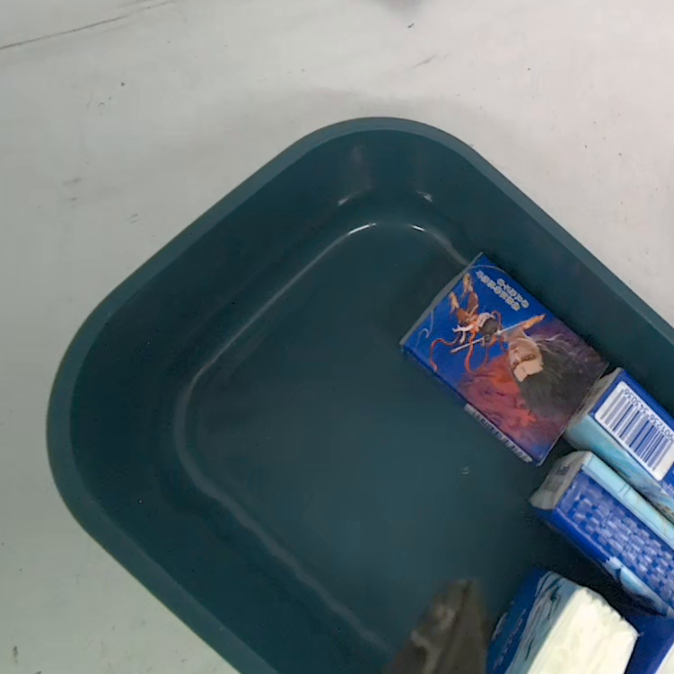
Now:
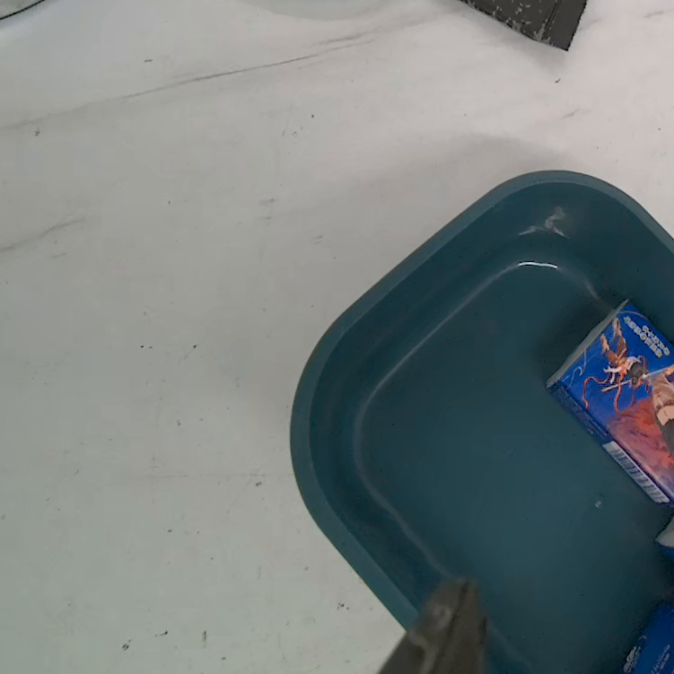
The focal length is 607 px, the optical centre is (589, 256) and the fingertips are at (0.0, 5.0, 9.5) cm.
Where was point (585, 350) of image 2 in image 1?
[433, 310]
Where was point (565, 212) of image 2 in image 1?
[403, 164]
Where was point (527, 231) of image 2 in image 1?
[368, 189]
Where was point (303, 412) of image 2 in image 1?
[63, 404]
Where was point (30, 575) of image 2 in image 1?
out of view
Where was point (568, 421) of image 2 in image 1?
[427, 386]
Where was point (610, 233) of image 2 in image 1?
[453, 183]
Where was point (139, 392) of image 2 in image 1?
out of view
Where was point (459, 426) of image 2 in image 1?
[302, 403]
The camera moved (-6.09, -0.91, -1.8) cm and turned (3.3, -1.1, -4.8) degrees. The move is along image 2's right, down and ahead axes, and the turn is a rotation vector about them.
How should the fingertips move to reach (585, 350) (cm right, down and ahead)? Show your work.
Match in image 1: (433, 310)
Lens distortion: small
Without the rotation = (433, 310) rotated by (-3.3, 1.1, 4.8) degrees = (439, 332)
Parallax in x = 439 - 585 = -146 px
Pixels from centre = 439 - 589 = -150 px
Depth = (focal length × move right - pixels from centre × move ahead) / parallax = (607 × (-6.09) - (-150) × (-1.8)) / (-146) = (-3696.63 - 270) / (-146) = -3966.63 / (-146) = 27.2 cm
Right of the camera ≈ -0.2 cm
Down from the camera ≈ 4.0 cm
Offset = (right, down, depth) - fingertips = (-0.2, 4.0, 27.2) - (0.0, 5.0, 9.5) = (-0.2, -1.0, 17.7) cm
Is that point where the fingertips would close? no
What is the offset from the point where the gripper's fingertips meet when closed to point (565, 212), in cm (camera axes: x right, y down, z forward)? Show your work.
Match in image 1: (403, 164)
Lens distortion: small
Without the rotation = (403, 164) rotated by (-3.3, 1.1, 4.8) degrees = (424, 185)
Parallax in x = 424 - 565 = -141 px
Pixels from centre = 424 - 589 = -165 px
Depth = (focal length × move right - pixels from centre × move ahead) / parallax = (607 × (-6.09) - (-165) × (-1.8)) / (-141) = (-3696.63 - 297) / (-141) = -3993.63 / (-141) = 28.3 cm
Right of the camera ≈ -1.1 cm
Down from the camera ≈ -1.9 cm
Offset = (right, down, depth) - fingertips = (-1.1, -1.9, 28.3) - (0.0, 5.0, 9.5) = (-1.1, -6.9, 18.8) cm
Is that point where the fingertips would close? no
